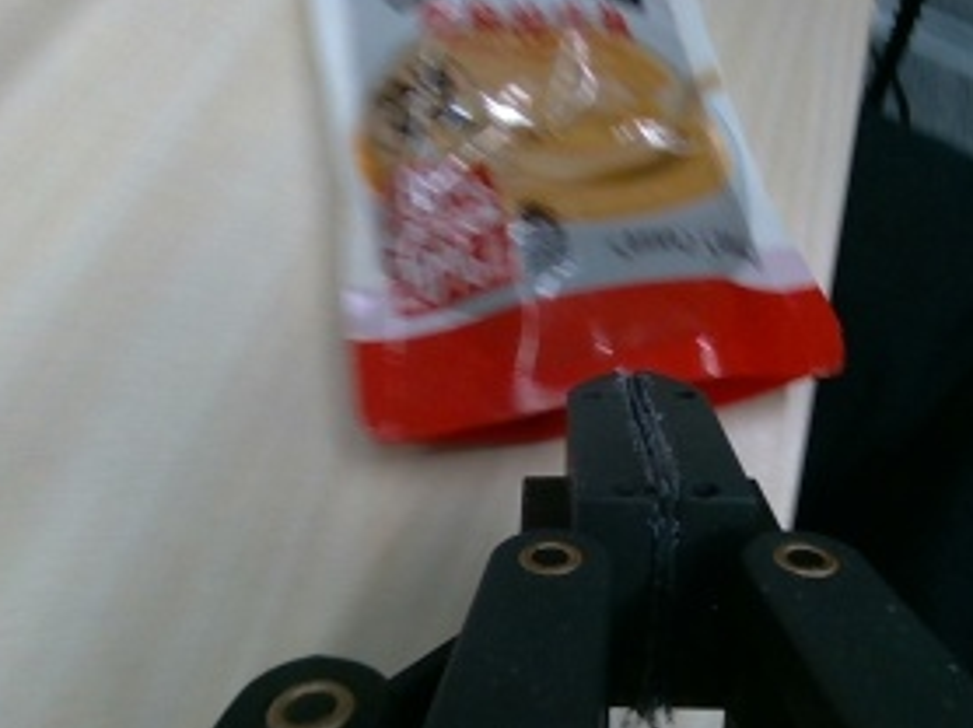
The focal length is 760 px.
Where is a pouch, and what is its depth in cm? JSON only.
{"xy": [558, 180], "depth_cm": 14.3}
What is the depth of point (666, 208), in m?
0.146
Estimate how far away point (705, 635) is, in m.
0.077
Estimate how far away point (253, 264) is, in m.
0.144
